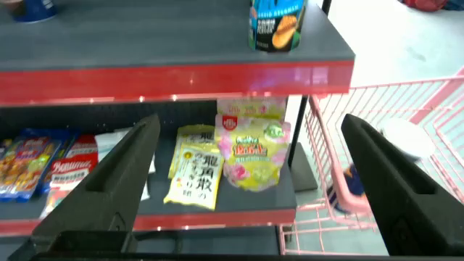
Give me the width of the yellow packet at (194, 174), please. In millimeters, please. 118 mm
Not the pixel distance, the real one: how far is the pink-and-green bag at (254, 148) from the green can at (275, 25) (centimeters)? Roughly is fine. 33 cm
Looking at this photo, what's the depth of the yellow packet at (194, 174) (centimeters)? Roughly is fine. 64 cm
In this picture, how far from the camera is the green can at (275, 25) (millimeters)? 264 mm
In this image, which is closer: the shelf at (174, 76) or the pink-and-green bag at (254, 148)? the shelf
